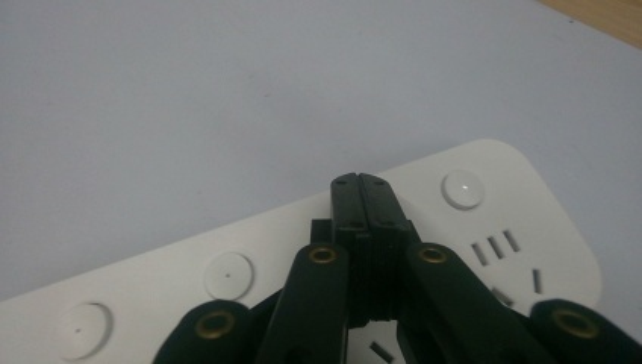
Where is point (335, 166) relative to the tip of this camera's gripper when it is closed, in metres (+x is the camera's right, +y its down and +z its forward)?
(-0.002, -0.014, 0.041)

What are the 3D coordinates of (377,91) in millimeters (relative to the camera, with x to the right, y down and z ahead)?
(30, -47, 171)

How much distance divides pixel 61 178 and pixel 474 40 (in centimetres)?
22.4

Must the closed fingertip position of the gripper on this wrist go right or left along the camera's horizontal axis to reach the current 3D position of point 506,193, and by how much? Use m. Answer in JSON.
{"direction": "right", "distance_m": 0.057}

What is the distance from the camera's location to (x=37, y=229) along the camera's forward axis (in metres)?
0.13

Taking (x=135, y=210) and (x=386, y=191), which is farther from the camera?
(x=135, y=210)

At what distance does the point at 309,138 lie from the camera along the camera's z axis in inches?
6.23

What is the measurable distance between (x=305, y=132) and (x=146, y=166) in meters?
0.07

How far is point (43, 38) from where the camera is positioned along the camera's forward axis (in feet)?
0.58

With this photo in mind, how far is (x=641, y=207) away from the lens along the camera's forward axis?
152mm

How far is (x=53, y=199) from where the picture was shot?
0.460 feet

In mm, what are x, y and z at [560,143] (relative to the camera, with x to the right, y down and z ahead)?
(121, -19, 164)

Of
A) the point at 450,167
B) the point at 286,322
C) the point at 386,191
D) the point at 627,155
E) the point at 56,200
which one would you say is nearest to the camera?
the point at 286,322

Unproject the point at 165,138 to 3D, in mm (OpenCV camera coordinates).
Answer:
(-73, -20, 155)

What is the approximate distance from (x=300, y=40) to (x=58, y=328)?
16.4 centimetres

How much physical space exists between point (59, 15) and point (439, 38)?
21.6cm

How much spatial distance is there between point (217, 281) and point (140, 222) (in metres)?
0.06

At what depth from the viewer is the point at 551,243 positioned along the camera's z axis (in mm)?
109

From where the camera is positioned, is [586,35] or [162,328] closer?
[162,328]

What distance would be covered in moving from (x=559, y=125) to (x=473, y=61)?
2.19 inches

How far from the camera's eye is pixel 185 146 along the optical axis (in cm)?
15.4

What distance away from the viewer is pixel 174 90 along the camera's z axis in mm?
166

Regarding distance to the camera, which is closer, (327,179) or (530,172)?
(530,172)

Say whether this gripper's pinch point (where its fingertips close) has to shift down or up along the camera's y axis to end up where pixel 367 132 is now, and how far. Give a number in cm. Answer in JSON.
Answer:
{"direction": "up", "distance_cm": 3.0}

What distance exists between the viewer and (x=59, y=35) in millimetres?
178

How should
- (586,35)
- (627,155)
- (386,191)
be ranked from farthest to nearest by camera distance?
1. (586,35)
2. (627,155)
3. (386,191)

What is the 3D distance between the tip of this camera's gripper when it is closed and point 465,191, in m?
0.04
